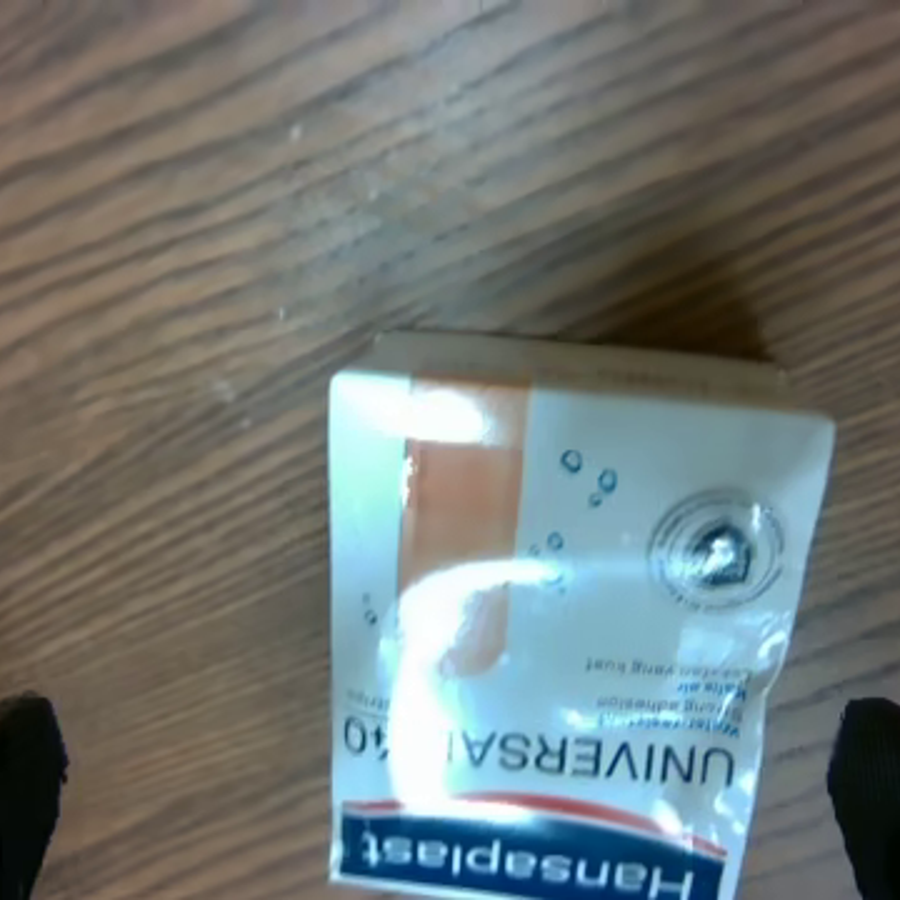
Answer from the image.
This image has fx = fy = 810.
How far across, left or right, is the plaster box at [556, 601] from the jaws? Right: 0.019m
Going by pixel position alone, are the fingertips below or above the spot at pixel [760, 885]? Above
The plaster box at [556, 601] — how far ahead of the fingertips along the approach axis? About 0.037m
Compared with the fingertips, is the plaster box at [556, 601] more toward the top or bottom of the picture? Top
